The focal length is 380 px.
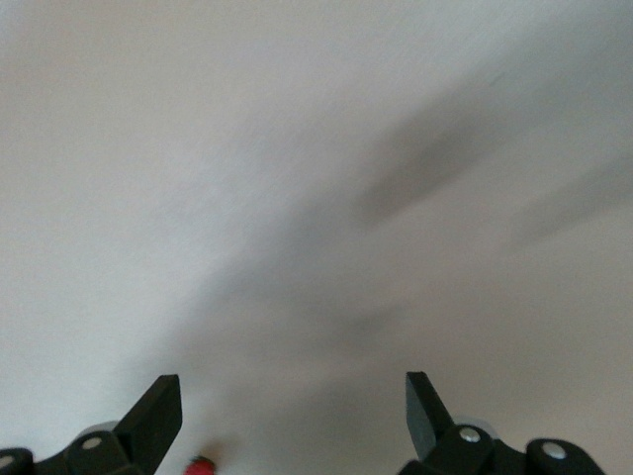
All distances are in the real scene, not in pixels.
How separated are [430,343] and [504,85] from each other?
0.165 metres

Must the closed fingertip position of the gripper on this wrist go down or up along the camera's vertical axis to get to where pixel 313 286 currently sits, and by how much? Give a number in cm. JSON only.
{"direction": "up", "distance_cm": 2.7}

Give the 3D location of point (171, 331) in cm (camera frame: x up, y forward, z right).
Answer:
(-7.7, 31.8, -12.3)

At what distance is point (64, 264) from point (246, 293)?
6.47 inches

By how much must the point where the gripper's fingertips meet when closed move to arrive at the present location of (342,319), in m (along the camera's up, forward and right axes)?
(0.003, 0.107, 0.028)

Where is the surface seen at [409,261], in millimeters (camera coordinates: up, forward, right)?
(-14, 239, 57)

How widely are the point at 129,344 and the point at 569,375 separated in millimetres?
344

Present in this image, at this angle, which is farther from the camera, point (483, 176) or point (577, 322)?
point (577, 322)

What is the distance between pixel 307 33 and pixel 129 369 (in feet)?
1.062

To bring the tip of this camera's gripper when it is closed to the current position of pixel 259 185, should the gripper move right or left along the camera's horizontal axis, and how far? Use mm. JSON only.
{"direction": "left", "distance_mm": 27}

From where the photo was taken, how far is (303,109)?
0.713ft

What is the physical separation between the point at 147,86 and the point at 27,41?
86 millimetres

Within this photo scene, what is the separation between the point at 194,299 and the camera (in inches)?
11.71

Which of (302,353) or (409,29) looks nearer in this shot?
(409,29)

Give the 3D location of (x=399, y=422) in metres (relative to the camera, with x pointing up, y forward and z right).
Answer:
(-0.142, 0.296, 0.062)

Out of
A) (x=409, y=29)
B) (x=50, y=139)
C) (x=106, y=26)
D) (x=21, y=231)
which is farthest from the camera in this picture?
(x=21, y=231)

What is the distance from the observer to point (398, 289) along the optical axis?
0.249 m

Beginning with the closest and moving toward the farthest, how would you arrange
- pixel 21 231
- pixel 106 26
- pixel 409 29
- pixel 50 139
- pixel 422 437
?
pixel 422 437 → pixel 409 29 → pixel 106 26 → pixel 50 139 → pixel 21 231

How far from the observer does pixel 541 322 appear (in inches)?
9.20

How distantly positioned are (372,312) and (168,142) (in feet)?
0.577

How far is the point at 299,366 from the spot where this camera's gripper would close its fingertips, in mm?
142

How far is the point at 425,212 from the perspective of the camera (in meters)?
0.224

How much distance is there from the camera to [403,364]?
0.896 feet

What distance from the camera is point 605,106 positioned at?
181 millimetres

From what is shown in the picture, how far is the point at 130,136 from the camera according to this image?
25.2 cm

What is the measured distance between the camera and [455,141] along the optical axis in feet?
0.670

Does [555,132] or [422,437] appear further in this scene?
[555,132]
